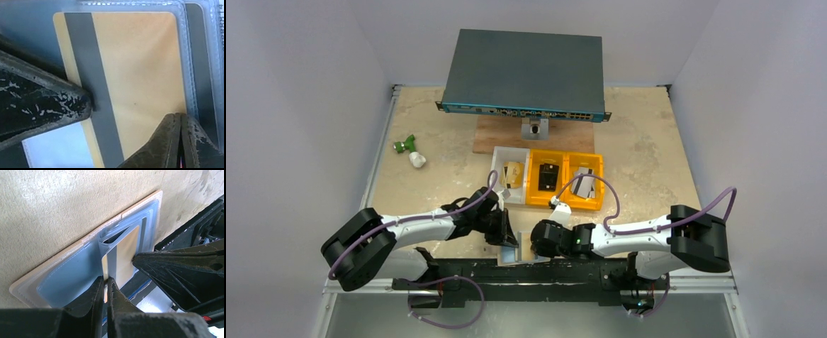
(1) How far from the camera would you say the point at (101, 20) is?
1: 0.15 meters
2: 0.08 meters
Solution: 1
(2) How far from the camera would you say the point at (76, 84) is?
1: 0.47 meters
2: 0.77 meters
3: 0.17 meters
4: 0.28 meters
Solution: 3
(3) How far from the camera would you say the point at (87, 54) is?
1: 0.53 meters
2: 0.36 meters
3: 0.24 meters
4: 0.16 meters
Solution: 4
(4) How far from the camera would you say the point at (59, 78) is?
1: 0.16 meters
2: 0.10 meters
Solution: 1
(5) How far from the camera would you say the point at (75, 35) is?
1: 0.10 meters
2: 0.26 meters
3: 0.41 meters
4: 0.16 meters
Solution: 4
(6) How far from the camera would you say the point at (112, 115) is?
1: 0.17 meters
2: 0.34 meters
3: 0.08 meters
Solution: 1
(7) Under 0.074 meters from the camera, the point at (38, 2)?
1: Yes
2: No
Solution: 2
(8) Please estimate how far the point at (38, 2) lies from the point at (75, 35).
1: 0.03 meters
2: 0.04 meters
Solution: 1
